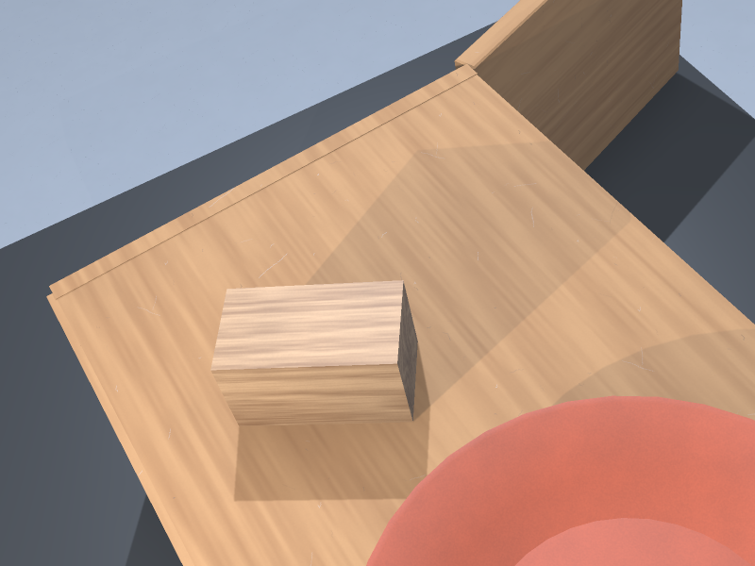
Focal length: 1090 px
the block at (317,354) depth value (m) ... 0.440
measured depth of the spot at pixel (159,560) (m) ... 0.634
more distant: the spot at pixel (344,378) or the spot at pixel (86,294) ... spot at pixel (86,294)
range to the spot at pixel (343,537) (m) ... 0.436
